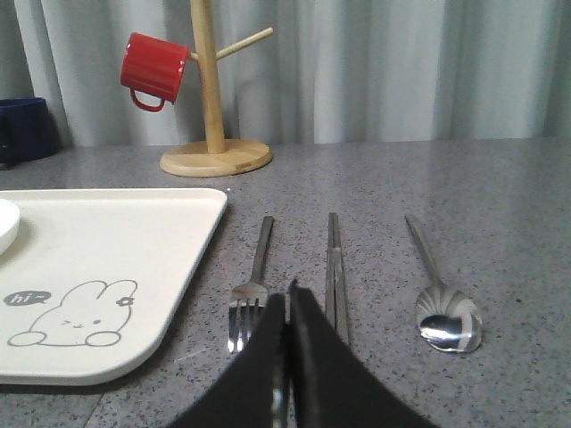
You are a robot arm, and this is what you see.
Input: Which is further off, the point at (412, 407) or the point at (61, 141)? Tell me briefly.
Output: The point at (61, 141) sits farther back.
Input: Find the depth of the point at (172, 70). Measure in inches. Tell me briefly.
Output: Roughly 20.0 in.
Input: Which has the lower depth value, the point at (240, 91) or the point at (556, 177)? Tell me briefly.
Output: It looks like the point at (556, 177) is nearer.
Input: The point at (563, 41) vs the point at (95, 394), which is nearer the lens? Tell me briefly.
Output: Should be the point at (95, 394).
